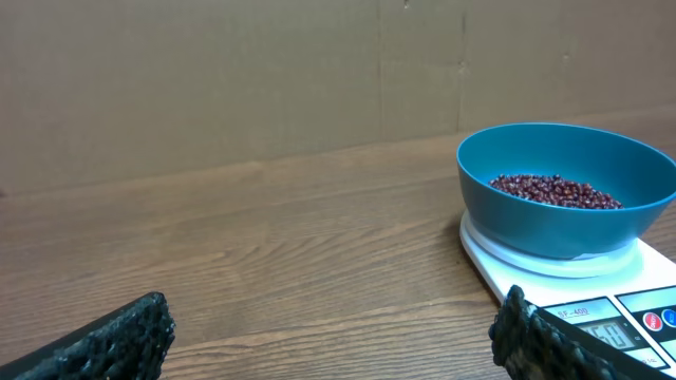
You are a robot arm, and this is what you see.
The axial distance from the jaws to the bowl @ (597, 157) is 25 centimeters.
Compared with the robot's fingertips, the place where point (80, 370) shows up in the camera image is lower.
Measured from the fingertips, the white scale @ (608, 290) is 28 centimeters away.
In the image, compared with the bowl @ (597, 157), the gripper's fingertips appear lower.
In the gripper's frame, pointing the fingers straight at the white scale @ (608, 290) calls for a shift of 22 centimeters to the right and 12 centimeters down.
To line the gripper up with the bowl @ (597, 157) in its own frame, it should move 26 centimeters to the right and 5 centimeters down.
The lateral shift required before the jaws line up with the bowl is 26 centimeters to the right.
